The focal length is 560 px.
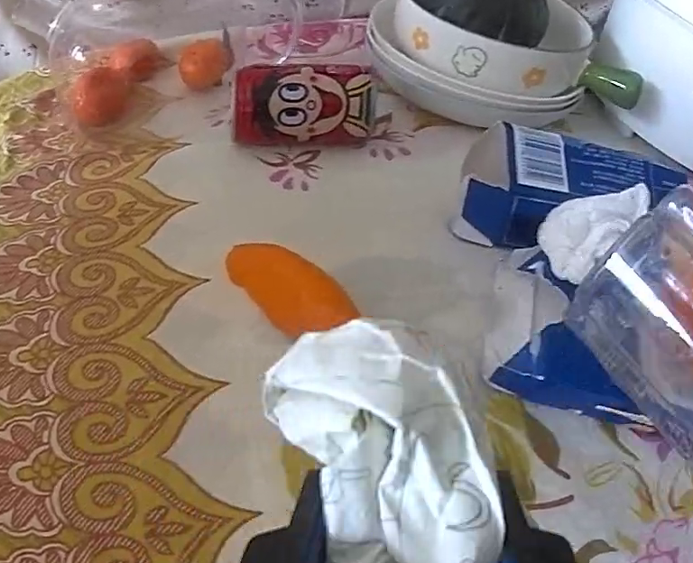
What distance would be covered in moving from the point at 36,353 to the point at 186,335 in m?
0.076

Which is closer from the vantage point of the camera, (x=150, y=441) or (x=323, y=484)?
(x=323, y=484)

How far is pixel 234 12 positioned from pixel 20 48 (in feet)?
0.653

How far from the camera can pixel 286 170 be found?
0.332 m

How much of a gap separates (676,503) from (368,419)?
0.198 meters

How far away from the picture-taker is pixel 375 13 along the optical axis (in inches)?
15.30

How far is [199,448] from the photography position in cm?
21.2

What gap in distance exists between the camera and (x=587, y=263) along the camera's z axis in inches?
9.69

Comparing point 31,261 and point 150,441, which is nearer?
point 150,441

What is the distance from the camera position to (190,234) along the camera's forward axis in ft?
0.953

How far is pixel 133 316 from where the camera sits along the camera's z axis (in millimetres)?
252

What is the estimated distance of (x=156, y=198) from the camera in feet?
1.006

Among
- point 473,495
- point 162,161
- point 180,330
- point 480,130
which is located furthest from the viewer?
point 480,130

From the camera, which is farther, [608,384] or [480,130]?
[480,130]

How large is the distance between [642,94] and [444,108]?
16.5 cm

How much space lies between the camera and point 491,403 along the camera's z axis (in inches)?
9.38

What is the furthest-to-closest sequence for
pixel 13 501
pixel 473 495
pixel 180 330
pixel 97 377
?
pixel 180 330 > pixel 97 377 > pixel 13 501 > pixel 473 495

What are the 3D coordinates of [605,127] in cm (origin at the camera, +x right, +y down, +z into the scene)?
(21.2, -13.5, 41.9)

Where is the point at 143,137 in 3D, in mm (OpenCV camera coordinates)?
(-136, -98, 345)

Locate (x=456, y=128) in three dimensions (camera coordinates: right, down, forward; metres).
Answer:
(0.076, -0.111, 0.383)

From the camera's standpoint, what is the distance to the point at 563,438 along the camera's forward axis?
228mm

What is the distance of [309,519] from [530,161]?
24.3 cm

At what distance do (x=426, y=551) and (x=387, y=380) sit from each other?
0.104 feet
